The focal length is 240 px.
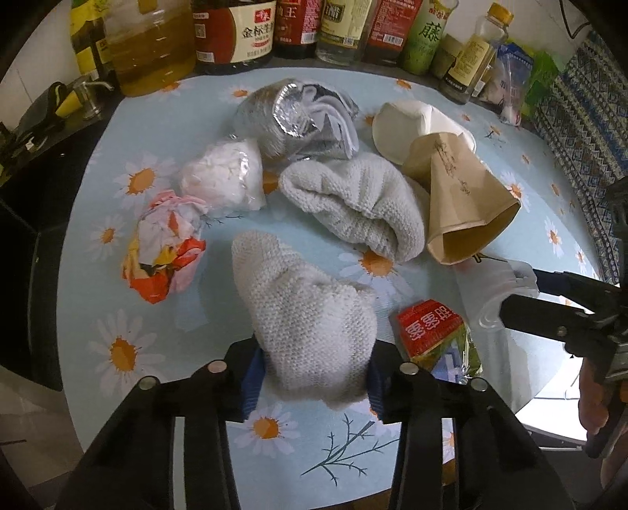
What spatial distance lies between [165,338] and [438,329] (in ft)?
0.55

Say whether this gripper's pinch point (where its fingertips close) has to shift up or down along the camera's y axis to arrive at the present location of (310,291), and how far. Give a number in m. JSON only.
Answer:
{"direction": "up", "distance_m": 0.023}

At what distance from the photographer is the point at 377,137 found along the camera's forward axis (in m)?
0.18

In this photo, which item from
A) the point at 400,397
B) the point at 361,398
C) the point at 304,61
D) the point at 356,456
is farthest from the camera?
the point at 304,61

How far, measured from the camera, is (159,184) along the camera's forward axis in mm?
154

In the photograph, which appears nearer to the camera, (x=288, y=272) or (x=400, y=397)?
(x=400, y=397)

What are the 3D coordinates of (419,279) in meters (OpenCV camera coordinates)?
(0.073, 0.012, 0.160)

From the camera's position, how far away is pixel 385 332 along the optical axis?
0.475 ft

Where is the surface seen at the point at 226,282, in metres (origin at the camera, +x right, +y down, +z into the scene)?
(-0.054, 0.012, 0.140)

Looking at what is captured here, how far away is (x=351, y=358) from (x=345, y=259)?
0.259 ft

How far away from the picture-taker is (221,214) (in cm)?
14.1

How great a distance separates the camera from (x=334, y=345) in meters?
0.09

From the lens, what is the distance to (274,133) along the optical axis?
0.11 m

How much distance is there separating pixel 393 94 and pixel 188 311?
1.033ft

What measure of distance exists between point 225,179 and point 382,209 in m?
0.09

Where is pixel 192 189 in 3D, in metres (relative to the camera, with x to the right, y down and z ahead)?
(-0.072, -0.043, 0.125)

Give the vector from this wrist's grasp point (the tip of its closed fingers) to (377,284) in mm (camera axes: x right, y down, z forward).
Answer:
(41, -20, 24)

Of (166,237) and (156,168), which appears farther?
(156,168)

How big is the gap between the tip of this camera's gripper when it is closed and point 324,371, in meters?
0.04

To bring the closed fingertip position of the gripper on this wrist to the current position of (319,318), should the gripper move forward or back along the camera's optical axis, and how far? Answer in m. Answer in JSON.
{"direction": "back", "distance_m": 0.042}

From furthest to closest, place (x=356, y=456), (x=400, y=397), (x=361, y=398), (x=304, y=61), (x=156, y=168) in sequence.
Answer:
(x=304, y=61), (x=156, y=168), (x=356, y=456), (x=361, y=398), (x=400, y=397)

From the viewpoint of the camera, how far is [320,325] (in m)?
0.09

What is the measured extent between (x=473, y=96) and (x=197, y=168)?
0.48 m

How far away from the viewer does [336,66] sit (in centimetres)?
24.4

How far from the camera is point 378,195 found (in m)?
0.12

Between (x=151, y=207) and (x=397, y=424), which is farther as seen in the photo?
(x=397, y=424)

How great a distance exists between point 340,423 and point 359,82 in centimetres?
34.0
